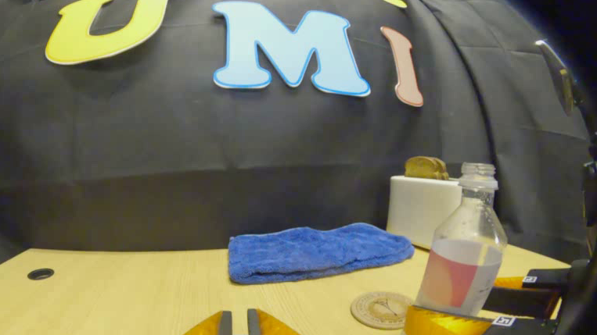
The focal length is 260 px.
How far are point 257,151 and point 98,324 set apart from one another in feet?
1.449

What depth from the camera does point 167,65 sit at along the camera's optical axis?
44.2cm

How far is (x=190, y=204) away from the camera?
1.494 ft

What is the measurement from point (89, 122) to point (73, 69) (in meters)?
0.169

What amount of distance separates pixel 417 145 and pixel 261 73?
47.2 cm

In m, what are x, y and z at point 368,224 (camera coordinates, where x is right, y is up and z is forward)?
(0.186, -0.157, 0.612)

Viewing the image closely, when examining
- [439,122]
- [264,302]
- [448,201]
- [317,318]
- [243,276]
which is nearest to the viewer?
[317,318]

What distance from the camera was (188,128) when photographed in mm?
457

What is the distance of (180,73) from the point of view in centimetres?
45.3

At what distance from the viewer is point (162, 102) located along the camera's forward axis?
17.27 inches

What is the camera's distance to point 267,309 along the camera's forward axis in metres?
0.265

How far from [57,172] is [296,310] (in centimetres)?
54.9

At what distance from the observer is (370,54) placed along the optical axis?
63.1cm

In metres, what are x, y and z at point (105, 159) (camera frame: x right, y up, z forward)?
(-0.377, 0.034, 0.390)

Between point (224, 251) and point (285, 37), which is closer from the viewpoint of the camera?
point (224, 251)

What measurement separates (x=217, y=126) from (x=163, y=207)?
0.711ft

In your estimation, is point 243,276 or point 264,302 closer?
point 264,302

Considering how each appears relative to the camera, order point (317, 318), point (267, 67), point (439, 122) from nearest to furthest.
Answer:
point (317, 318) → point (267, 67) → point (439, 122)

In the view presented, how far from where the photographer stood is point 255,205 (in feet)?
1.654

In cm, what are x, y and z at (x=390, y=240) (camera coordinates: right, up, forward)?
(20.6, -16.6, 49.2)

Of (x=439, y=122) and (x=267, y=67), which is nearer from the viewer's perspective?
(x=267, y=67)

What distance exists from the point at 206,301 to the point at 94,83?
21.12 inches

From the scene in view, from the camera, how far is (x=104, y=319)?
0.172 m
